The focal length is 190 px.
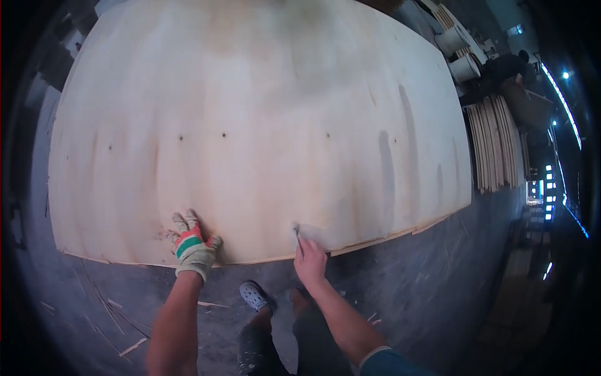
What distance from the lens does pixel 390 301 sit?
1.501m

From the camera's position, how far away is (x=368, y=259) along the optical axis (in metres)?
1.331

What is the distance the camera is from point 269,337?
24.18 inches

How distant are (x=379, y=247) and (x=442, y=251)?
4.209ft

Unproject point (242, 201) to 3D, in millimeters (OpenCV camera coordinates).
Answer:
(-167, 54, 521)

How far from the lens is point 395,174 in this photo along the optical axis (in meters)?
0.707

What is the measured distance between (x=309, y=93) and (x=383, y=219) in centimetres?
53.1

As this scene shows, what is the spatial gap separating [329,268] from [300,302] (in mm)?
491

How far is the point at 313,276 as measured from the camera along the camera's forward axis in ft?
1.455

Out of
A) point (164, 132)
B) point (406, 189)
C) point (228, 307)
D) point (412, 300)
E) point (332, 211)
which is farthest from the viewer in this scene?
point (412, 300)

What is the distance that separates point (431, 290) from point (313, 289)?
249.4 centimetres

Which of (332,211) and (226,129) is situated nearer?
(226,129)

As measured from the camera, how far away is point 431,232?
167.1 cm

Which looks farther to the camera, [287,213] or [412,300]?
[412,300]

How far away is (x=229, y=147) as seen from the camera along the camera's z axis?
511mm

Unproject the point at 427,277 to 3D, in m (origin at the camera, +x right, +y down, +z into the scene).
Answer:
(1.485, 1.123, 1.704)

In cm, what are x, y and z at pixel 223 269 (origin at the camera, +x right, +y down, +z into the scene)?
(-45.6, 51.4, 98.1)

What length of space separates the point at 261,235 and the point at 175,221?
0.845ft

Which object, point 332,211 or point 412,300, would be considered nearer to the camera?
point 332,211

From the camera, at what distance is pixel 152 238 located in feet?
1.380

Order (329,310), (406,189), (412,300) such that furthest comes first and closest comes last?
(412,300) → (406,189) → (329,310)

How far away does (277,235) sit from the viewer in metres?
0.556

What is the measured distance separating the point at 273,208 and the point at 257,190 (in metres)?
0.068
